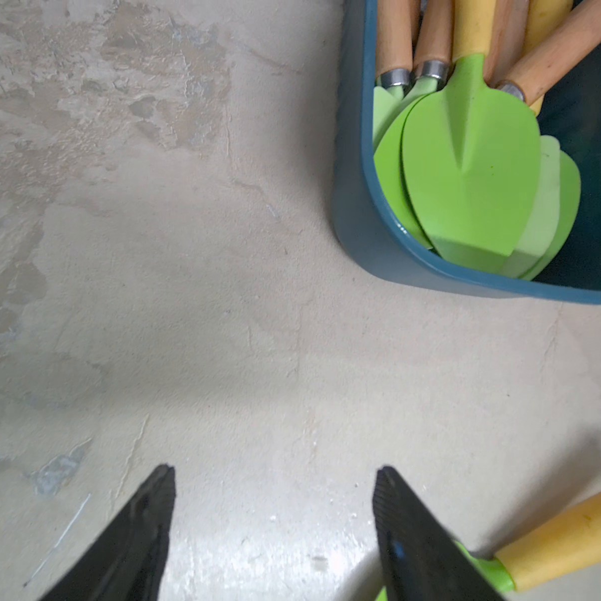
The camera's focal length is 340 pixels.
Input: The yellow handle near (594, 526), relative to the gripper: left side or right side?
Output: right
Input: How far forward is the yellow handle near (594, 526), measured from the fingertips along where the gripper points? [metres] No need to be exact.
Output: 0.04 metres
